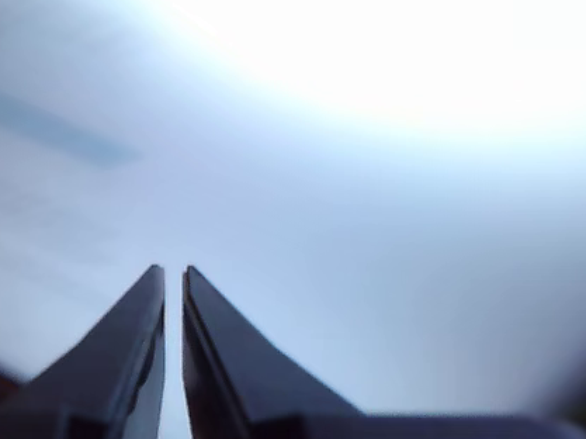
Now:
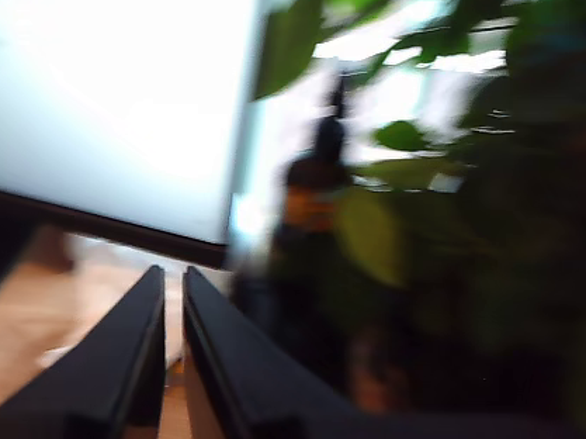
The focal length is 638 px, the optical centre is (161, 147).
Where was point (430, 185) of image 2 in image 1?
out of view
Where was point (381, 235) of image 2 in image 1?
out of view
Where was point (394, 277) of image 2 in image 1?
out of view
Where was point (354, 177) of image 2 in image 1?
out of view
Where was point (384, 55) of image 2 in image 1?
out of view
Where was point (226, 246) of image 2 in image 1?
out of view
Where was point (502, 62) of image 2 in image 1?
out of view
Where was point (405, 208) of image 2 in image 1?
out of view
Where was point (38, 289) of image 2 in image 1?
hidden
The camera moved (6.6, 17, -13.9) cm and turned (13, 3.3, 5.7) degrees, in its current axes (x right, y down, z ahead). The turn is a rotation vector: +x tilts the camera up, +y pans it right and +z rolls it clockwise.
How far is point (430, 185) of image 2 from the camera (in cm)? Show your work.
In image 1: out of view, so can't triangulate
Depth by eye ≈ 32.4 cm
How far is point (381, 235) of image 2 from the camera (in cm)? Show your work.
In image 1: out of view, so can't triangulate
Depth by eye ≈ 33.9 cm
